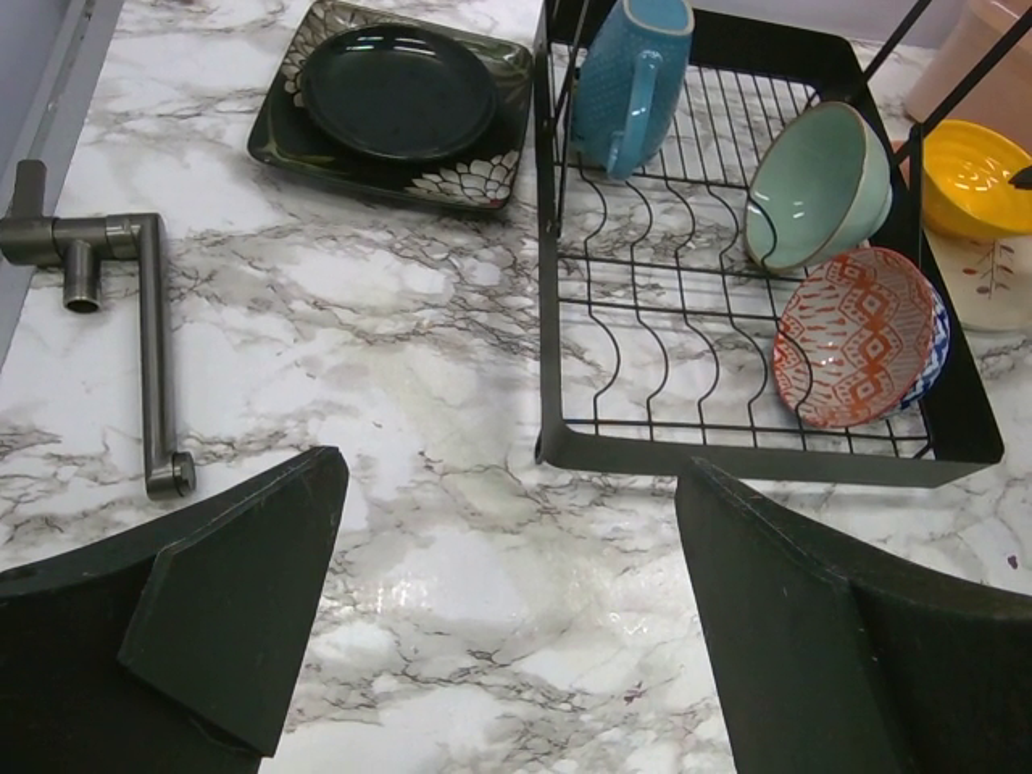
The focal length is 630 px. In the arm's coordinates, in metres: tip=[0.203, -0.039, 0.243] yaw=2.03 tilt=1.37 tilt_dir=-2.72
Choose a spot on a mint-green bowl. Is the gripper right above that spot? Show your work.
Mint-green bowl: at (823, 189)
Going straight down, the gripper lands at: (440, 620)
Offset right in the picture: about 0.261 m
Offset up in the picture: about 0.298 m
Picture right, in the arm's axes = (cos(yaw), sin(yaw)) = (cos(2.03), sin(2.03)) = (-0.443, 0.896)
Picture up, in the arm's axes = (-sin(yaw), cos(yaw)) = (-0.896, -0.443)
Move = offset right * picture right + offset up * picture up = 0.261 * (-0.443, 0.896) + 0.298 * (-0.896, -0.443) = (-0.383, 0.102) m
Target = tip + move = (0.203, -0.039) + (-0.383, 0.102) = (-0.180, 0.063) m
Length of the move = sqrt((-0.383)^2 + 0.102^2) = 0.396 m
Lined up (within 0.02 m)? 0.396 >= 0.02, so no
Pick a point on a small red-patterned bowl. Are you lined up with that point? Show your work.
Small red-patterned bowl: at (858, 323)
Going straight down, the gripper lands at: (440, 620)
Offset right in the picture: about 0.279 m
Offset up in the picture: about 0.197 m
Picture right, in the arm's axes = (cos(yaw), sin(yaw)) = (cos(2.03), sin(2.03)) = (-0.443, 0.896)
Picture up, in the arm's axes = (-sin(yaw), cos(yaw)) = (-0.896, -0.443)
Move = offset right * picture right + offset up * picture up = 0.279 * (-0.443, 0.896) + 0.197 * (-0.896, -0.443) = (-0.300, 0.163) m
Target = tip + move = (0.203, -0.039) + (-0.300, 0.163) = (-0.097, 0.124) m
Length of the move = sqrt((-0.300)^2 + 0.163^2) = 0.341 m
Lined up (within 0.02 m)? 0.341 >= 0.02, so no
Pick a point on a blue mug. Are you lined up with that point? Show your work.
Blue mug: at (632, 71)
Going straight down, the gripper lands at: (440, 620)
Offset right in the picture: about 0.104 m
Offset up in the picture: about 0.336 m
Picture right, in the arm's axes = (cos(yaw), sin(yaw)) = (cos(2.03), sin(2.03)) = (-0.443, 0.896)
Picture up, in the arm's axes = (-sin(yaw), cos(yaw)) = (-0.896, -0.443)
Move = offset right * picture right + offset up * picture up = 0.104 * (-0.443, 0.896) + 0.336 * (-0.896, -0.443) = (-0.347, -0.056) m
Target = tip + move = (0.203, -0.039) + (-0.347, -0.056) = (-0.144, -0.095) m
Length of the move = sqrt((-0.347)^2 + (-0.056)^2) = 0.351 m
Lined up (within 0.02 m)? 0.351 >= 0.02, so no
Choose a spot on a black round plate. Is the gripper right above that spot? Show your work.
Black round plate: at (399, 92)
Going straight down, the gripper lands at: (440, 620)
Offset right in the picture: about -0.057 m
Offset up in the picture: about 0.388 m
Picture right, in the arm's axes = (cos(yaw), sin(yaw)) = (cos(2.03), sin(2.03)) = (-0.443, 0.896)
Picture up, in the arm's axes = (-sin(yaw), cos(yaw)) = (-0.896, -0.443)
Move = offset right * picture right + offset up * picture up = -0.057 * (-0.443, 0.896) + 0.388 * (-0.896, -0.443) = (-0.322, -0.223) m
Target = tip + move = (0.203, -0.039) + (-0.322, -0.223) = (-0.119, -0.262) m
Length of the move = sqrt((-0.322)^2 + (-0.223)^2) = 0.392 m
Lined up (within 0.02 m)? 0.392 >= 0.02, so no
